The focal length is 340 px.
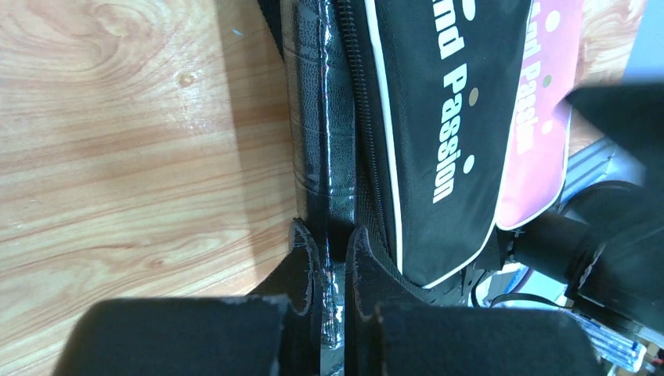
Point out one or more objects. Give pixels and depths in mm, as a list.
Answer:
- glossy black racket handle (322, 149): 126 mm

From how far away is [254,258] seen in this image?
0.567 ft

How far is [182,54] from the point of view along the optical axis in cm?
12.2

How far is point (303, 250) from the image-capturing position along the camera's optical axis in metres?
0.109

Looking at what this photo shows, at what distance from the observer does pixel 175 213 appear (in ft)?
0.459

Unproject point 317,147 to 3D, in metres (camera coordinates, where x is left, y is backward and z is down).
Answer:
(0.008, -0.126, -0.016)

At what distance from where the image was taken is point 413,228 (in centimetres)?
17.6

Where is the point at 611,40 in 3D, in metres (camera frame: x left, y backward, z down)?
(-0.305, -0.374, -0.169)

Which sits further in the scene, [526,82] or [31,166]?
[526,82]

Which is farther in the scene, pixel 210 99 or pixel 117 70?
pixel 210 99

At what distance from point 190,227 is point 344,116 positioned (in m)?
0.082

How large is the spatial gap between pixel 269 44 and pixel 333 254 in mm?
92

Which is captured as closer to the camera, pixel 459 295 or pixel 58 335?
pixel 58 335

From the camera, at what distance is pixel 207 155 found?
14.0cm

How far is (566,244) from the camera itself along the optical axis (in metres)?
0.309

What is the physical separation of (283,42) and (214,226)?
0.279 feet

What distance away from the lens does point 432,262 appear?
0.689 ft

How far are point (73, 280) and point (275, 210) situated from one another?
0.085 metres
